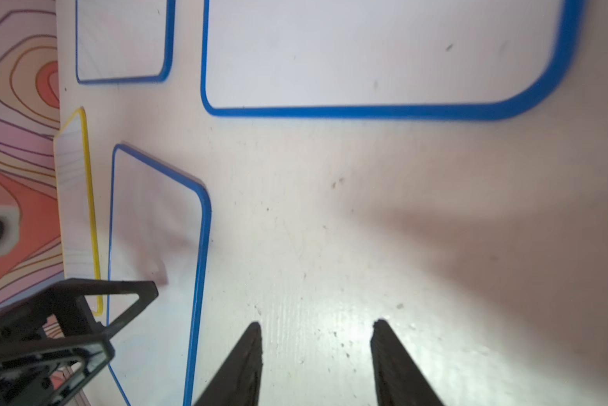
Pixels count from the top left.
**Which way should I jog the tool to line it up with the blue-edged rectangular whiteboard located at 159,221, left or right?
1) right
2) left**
2) left

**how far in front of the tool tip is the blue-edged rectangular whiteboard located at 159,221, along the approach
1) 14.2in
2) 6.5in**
2) 6.5in

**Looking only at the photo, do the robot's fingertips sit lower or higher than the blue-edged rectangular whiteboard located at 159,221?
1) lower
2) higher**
1) lower

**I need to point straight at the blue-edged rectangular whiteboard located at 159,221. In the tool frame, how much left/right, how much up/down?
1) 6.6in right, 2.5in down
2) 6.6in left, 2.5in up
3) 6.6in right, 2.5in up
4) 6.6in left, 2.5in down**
4) 6.6in left, 2.5in down

